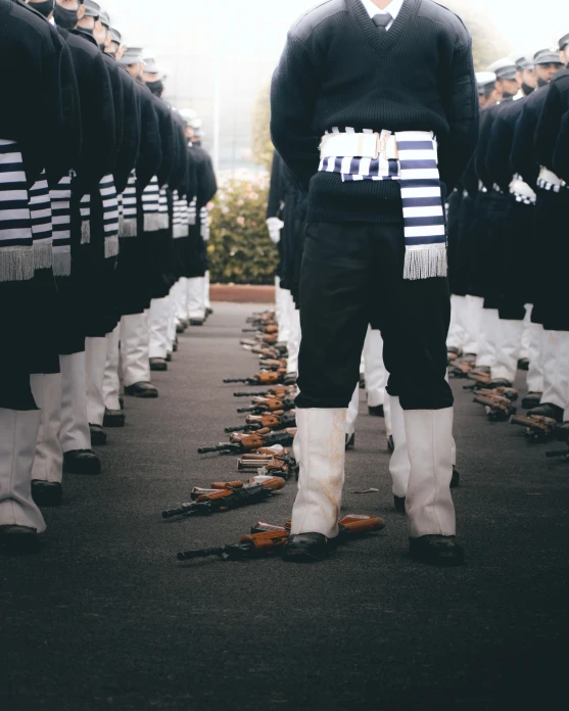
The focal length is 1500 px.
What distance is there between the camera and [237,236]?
22.4 metres

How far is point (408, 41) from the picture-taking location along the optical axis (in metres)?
4.94

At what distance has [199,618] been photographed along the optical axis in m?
4.21

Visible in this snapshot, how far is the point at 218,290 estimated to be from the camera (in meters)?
22.4

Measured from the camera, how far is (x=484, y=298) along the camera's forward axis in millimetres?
11024

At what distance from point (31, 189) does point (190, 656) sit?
2.36 metres

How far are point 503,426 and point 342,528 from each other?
378 centimetres

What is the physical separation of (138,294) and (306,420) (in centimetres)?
401

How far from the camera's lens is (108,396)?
28.8ft

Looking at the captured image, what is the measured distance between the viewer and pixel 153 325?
12.0m

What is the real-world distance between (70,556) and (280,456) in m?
2.24

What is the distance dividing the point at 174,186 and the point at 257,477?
6018mm

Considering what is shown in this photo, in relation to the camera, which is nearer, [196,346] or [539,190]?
[539,190]

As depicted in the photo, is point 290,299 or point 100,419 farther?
point 290,299

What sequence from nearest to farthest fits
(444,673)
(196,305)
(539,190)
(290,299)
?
(444,673) < (539,190) < (290,299) < (196,305)

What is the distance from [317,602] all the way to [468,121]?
5.84ft

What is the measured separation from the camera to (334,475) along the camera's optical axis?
5.11 metres

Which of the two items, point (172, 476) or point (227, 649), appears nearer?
point (227, 649)

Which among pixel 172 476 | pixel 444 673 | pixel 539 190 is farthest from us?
pixel 539 190

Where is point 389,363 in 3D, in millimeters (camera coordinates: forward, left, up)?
(5192, -365, -27)

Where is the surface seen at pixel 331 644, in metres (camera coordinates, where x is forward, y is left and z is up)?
(3.97, -0.12, -0.77)

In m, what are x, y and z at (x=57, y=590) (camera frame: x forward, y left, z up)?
(4.50, 0.68, -0.71)

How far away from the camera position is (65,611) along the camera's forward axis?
4241 millimetres
